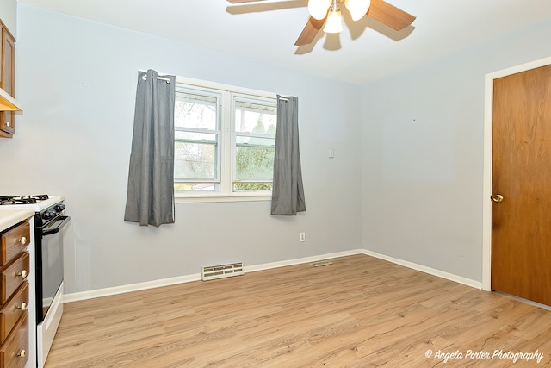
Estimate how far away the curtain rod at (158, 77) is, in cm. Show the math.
Opposite edges: (141, 77), (170, 80)
True size ≈ 29.4 cm
Size in the image = √((170 − 141)² + (80 − 77)²) = 29 px
Focal length ≈ 280 px
Distance from the camera = focal length × true size ÷ size in the image = 280 × 29.4 ÷ 29 = 283.9 cm
